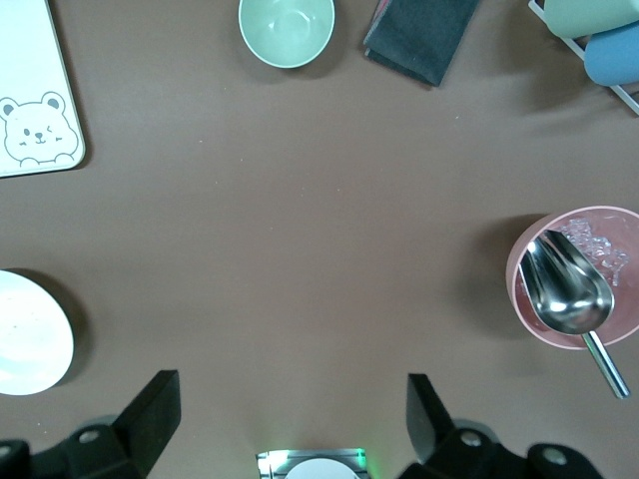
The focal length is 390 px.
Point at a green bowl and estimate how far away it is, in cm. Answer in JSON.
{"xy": [287, 32], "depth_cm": 52.8}
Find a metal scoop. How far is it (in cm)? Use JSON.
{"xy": [571, 296], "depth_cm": 53.7}
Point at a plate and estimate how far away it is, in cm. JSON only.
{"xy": [36, 336], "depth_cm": 65.2}
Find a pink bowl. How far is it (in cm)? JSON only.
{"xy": [615, 224], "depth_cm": 53.2}
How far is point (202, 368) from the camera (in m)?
0.67
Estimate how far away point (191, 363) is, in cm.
66.4
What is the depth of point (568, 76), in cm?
53.3
